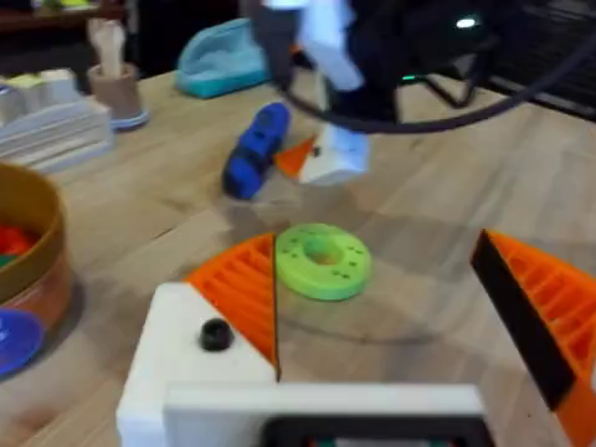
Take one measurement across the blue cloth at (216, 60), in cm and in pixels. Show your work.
Actual size ≈ 9.7 cm
Endpoints: (206, 29), (227, 92)
Apparent size = √((227 − 206)² + (92 − 29)²) = 66 px
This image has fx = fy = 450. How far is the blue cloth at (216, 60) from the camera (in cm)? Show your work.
Distance = focal length × actual size / apparent size = 450 × 9.7 / 66 = 66.1 cm
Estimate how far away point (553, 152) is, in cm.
68.6
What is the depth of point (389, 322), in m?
0.381
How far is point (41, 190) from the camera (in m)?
0.326
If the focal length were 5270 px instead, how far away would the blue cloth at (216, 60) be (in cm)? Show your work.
Distance = focal length × actual size / apparent size = 5270 × 9.7 / 66 = 774.5 cm
